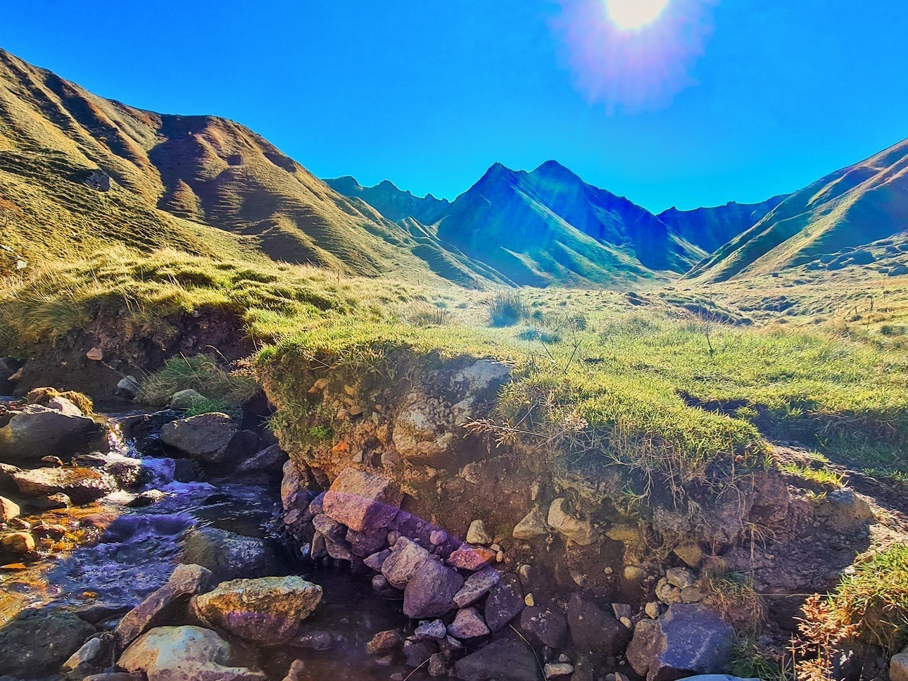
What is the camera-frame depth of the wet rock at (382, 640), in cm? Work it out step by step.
Edge pixels: (366, 646), (402, 637)
Actual span across the view ≈ 34.2 cm
Span in the image = √((402 - 366)² + (646 - 637)²) = 37 px
Focal length ≈ 460 px
Distance = focal length · actual span / span in the image = 460 · 34.2 / 37 = 425.2 cm
